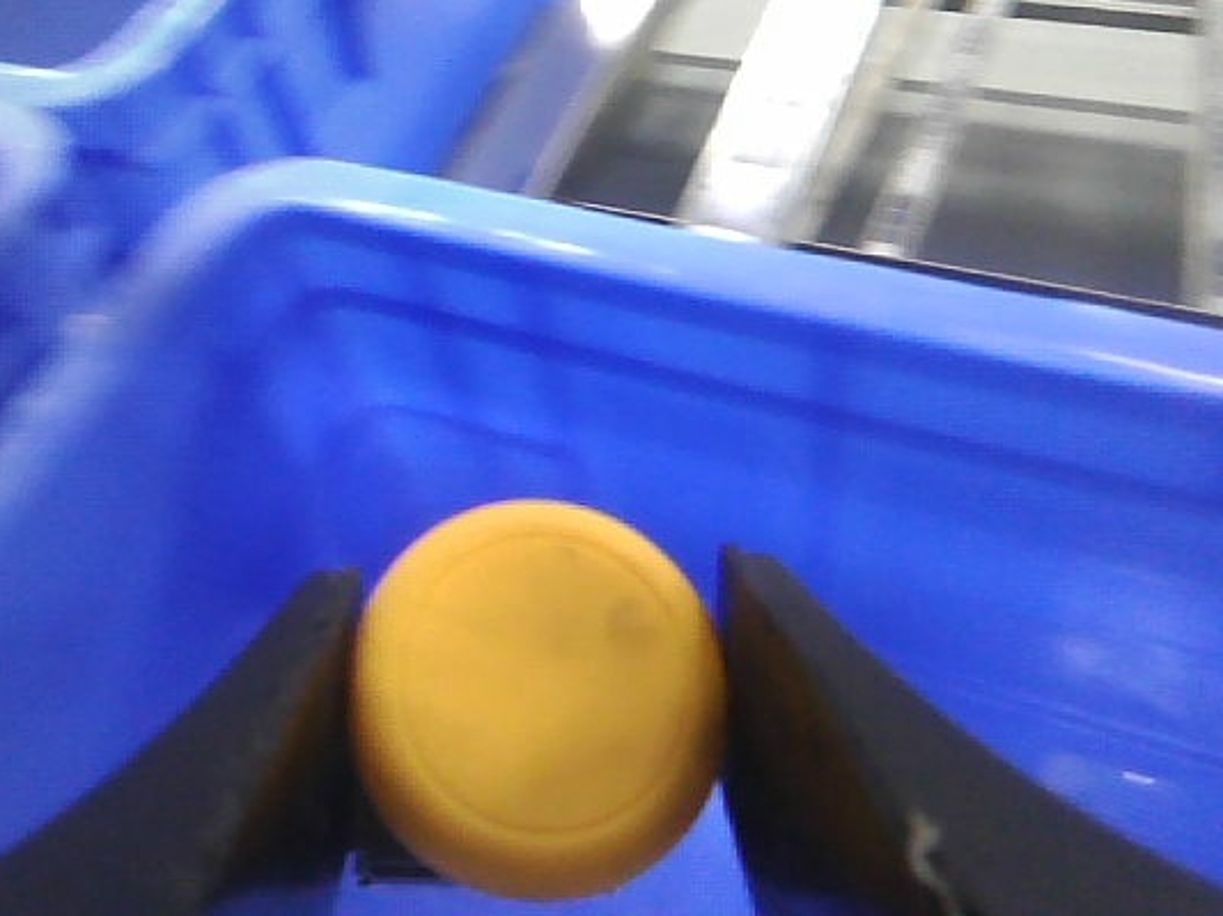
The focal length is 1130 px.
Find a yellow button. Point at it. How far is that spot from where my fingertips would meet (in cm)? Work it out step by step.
Where the fingertips would meet: at (547, 649), depth ~ 11.7 cm
Yellow button: at (538, 680), depth ~ 10.6 cm
Ahead = object depth - fingertip depth = 10.6 - 11.7 = -1.1 cm
Right of the fingertips ~ -0.1 cm
Down from the fingertips ~ 0.0 cm
Total distance = sqrt(ahead**2 + right**2 + down**2) = sqrt((-1.1)**2 + (-0.1)**2 + 0.0**2) = 1.1 cm
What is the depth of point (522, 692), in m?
0.10
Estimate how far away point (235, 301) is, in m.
0.26
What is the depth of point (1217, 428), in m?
0.19
